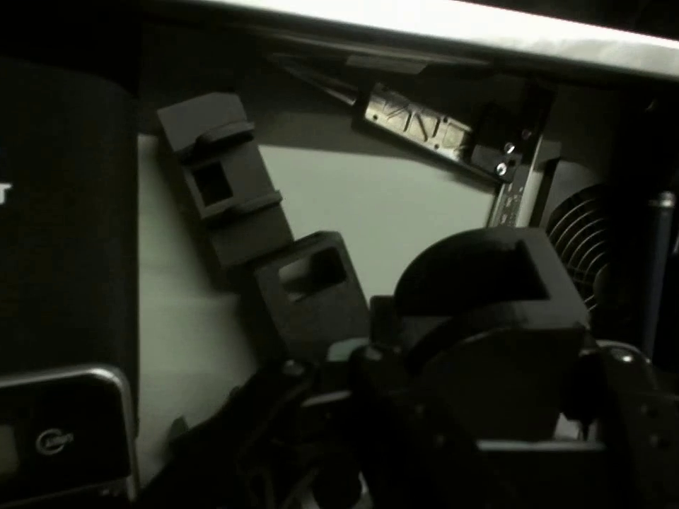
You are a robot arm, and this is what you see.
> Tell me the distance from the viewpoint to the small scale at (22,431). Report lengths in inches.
8.7
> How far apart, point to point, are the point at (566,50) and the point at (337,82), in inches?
4.3
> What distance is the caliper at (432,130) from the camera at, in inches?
11.0
